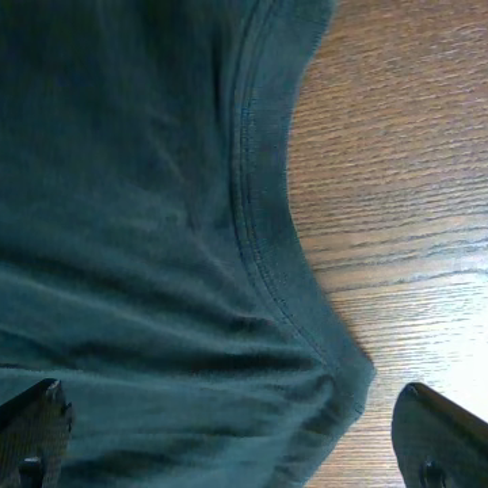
Query: Give me the fingertip distance to the cloth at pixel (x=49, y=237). I need it in centimetres. Digits only.
Result: 14.6
